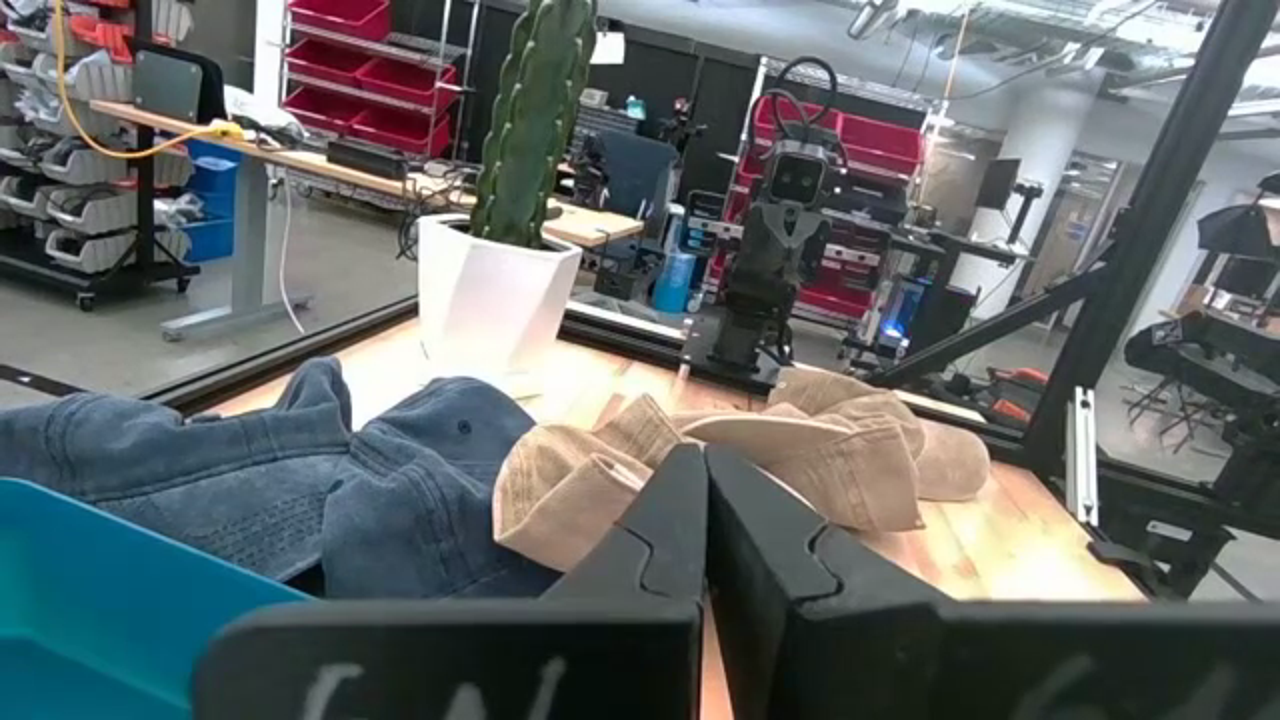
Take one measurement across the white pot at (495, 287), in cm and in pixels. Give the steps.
True size: about 12.4 cm
Opposite edges: (420, 286), (558, 321)
Size in the image = sqrt((558 - 420)^2 + (321 - 286)^2) = 142 px
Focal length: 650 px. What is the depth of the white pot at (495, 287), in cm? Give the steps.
Depth = focal length * true size / size in the image = 650 * 12.4 / 142 = 56.8 cm
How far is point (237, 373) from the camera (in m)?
0.486
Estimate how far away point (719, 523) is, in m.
0.086
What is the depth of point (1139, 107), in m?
4.256
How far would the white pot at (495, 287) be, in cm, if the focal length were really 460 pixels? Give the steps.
Depth = focal length * true size / size in the image = 460 * 12.4 / 142 = 40.2 cm
